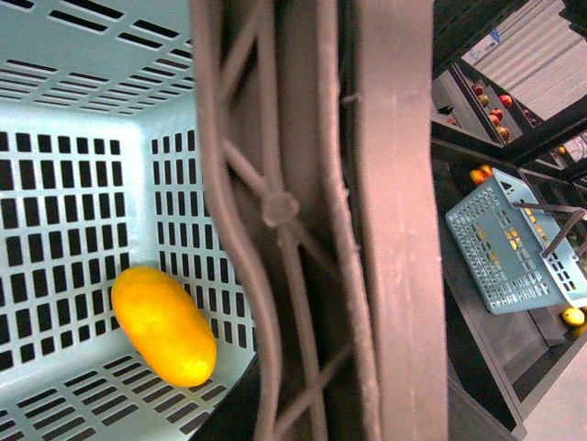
A puck slides from the mango horizontally toward the left border of the image. Will it go over the image's central vertical line?
a) yes b) no

b)

To push the basket at <55, 184> aside, should the gripper travel along the right or left part of the frame?
a) left b) right

a)

Would you be wrong to say the basket at <55, 184> is in neither the centre nor the left of the picture?
a) no b) yes

b)

With columns numbered from the right edge, is the column shift that would bring the mango to the centre positive or negative?
a) positive b) negative

b)

